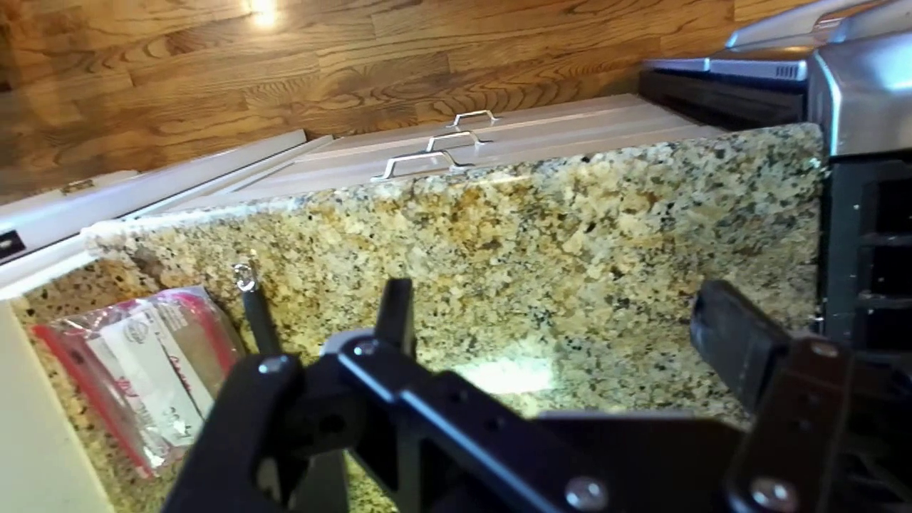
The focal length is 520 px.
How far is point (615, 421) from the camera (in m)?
0.096
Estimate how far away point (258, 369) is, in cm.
10.5
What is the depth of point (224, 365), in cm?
58.7
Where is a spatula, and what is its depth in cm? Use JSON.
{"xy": [260, 320], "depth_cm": 58.6}
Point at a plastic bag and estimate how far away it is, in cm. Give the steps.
Location: (146, 370)
Edges: (92, 405), (221, 310)
Span in the image = √((221 - 92)² + (405 - 310)²) = 160 px
True span ≈ 16.4 cm
Distance = focal length × true span / span in the image = 520 × 16.4 / 160 = 53.3 cm
